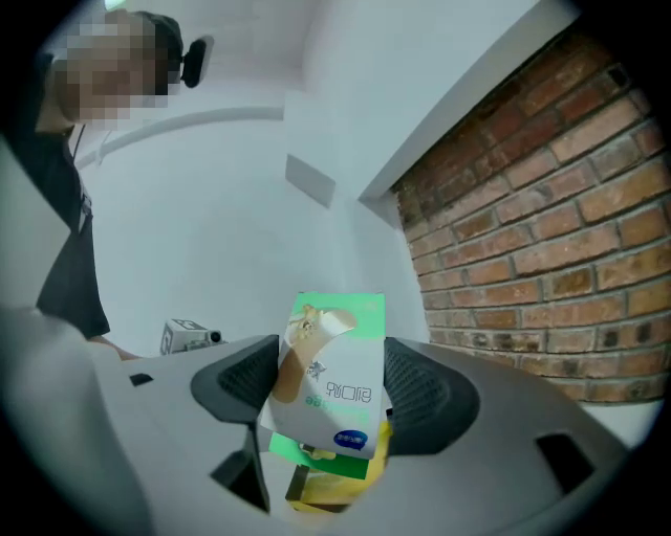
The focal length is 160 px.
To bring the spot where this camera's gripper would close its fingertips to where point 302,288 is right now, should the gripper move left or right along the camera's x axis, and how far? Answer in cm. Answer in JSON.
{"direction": "left", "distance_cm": 10.8}

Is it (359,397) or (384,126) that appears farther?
(384,126)

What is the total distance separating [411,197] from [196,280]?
2.594 ft

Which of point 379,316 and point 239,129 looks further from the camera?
point 239,129

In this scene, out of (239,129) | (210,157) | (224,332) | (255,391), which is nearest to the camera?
(255,391)

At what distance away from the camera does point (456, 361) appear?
0.05m

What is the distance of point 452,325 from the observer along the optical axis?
39.0 centimetres

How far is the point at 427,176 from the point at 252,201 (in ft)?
2.10

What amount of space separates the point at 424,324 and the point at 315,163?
690mm

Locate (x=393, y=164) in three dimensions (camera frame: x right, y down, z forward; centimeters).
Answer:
(16.8, -28.0, 38.5)

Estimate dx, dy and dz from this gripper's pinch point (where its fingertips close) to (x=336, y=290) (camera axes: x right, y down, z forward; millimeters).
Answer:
(15, 48, 499)

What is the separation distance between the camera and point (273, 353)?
0.283 feet

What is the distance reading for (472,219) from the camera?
0.31 metres

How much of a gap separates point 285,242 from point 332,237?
19.0 centimetres

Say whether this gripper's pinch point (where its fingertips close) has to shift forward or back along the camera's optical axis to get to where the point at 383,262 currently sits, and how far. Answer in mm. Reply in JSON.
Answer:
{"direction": "forward", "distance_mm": 404}

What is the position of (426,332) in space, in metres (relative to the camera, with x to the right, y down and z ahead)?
(0.321, 0.237, 0.481)

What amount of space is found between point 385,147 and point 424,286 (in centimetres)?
44.3

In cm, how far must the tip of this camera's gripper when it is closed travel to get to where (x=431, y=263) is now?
47.0

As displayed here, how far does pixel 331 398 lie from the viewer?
73 millimetres

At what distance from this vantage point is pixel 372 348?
8.8 centimetres

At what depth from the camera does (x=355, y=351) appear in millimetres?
88

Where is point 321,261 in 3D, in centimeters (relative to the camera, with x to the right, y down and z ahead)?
(-4.9, -1.3, 61.4)

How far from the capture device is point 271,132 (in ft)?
2.25

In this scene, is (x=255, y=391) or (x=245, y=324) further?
(x=245, y=324)

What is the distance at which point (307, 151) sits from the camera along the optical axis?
0.52 meters

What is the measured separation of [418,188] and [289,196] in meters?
0.50

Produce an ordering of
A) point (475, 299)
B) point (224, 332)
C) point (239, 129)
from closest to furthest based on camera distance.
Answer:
point (475, 299), point (224, 332), point (239, 129)
